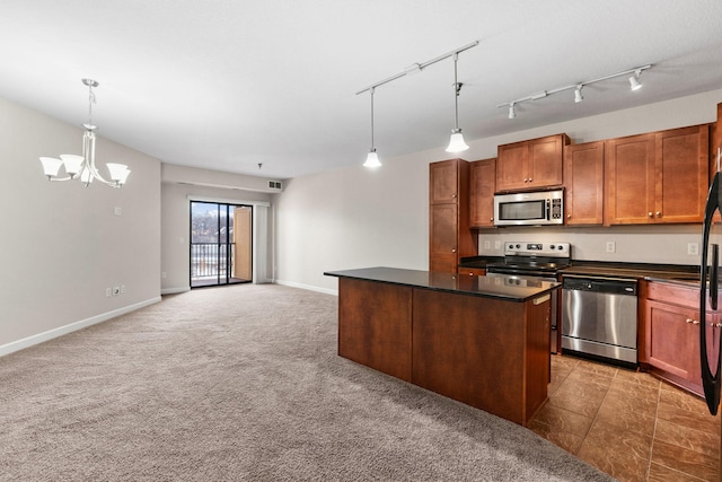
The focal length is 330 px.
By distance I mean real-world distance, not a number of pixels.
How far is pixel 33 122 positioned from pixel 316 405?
4.27m

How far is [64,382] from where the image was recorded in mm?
2734

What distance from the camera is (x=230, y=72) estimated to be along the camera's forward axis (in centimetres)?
276

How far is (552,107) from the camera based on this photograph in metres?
3.51

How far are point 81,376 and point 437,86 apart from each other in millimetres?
4093

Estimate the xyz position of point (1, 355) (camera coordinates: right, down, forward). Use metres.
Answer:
(-3.61, 1.15, 3.27)

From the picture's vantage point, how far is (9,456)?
1.81 m

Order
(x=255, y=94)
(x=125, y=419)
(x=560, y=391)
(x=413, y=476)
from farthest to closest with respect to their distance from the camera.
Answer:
1. (x=255, y=94)
2. (x=560, y=391)
3. (x=125, y=419)
4. (x=413, y=476)

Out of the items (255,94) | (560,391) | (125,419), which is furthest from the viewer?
(255,94)

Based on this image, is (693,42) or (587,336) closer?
(693,42)

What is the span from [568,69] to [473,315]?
2.20m

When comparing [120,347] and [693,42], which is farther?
[120,347]

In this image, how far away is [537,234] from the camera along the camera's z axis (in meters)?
4.18

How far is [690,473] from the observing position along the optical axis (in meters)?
1.75

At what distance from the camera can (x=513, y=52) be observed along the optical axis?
2.46 meters

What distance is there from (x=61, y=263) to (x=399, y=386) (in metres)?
4.24

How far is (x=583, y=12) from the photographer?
6.63 feet

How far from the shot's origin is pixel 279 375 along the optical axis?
2900 millimetres

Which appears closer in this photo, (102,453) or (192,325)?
(102,453)

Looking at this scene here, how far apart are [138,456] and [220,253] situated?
7132mm

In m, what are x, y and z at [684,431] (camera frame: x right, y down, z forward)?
(2.11, 1.24, 2.12)

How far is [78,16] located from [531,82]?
11.3ft

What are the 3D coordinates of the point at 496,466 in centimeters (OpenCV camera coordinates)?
(74, 122, 176)
